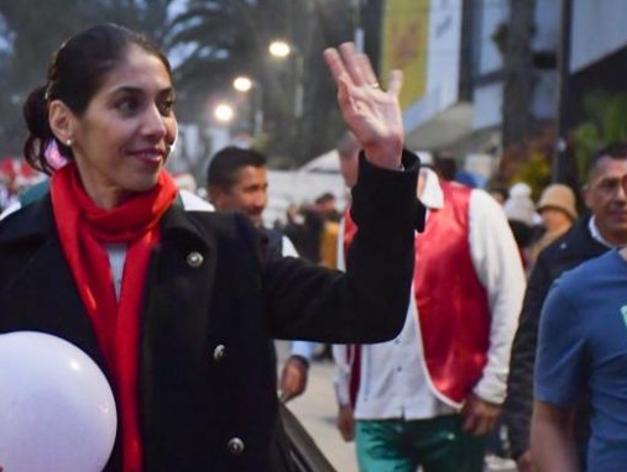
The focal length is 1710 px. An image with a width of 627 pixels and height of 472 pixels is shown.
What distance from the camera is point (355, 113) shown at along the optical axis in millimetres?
2674

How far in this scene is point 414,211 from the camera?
8.85 ft

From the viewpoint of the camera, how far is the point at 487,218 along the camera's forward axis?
5910mm

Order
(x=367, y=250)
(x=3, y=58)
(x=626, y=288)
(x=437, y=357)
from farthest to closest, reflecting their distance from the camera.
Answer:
(x=3, y=58)
(x=437, y=357)
(x=626, y=288)
(x=367, y=250)

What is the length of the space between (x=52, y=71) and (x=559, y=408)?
1.57 m

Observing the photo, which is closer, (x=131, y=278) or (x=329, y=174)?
(x=131, y=278)

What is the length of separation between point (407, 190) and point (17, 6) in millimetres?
66327

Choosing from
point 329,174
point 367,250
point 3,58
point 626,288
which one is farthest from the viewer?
point 3,58

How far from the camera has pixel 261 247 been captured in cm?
291

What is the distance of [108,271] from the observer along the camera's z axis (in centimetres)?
279

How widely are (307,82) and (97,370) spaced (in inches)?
1628

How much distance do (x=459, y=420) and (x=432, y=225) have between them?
67 cm

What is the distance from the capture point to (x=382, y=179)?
2649 millimetres

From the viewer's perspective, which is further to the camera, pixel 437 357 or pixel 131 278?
pixel 437 357

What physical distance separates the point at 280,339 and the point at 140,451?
1.05ft

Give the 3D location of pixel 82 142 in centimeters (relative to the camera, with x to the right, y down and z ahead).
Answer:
(-39, -16, 286)

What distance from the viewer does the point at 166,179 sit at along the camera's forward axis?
2.90 m

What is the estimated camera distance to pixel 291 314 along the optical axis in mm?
2826

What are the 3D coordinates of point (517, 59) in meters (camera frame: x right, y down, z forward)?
(2.88, -2.49, 24.36)

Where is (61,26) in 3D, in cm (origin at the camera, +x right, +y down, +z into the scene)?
(-1036, -862, 6986)

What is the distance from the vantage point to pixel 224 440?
2.71m

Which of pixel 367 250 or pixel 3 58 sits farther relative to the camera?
pixel 3 58

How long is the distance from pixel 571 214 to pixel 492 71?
82.3 ft
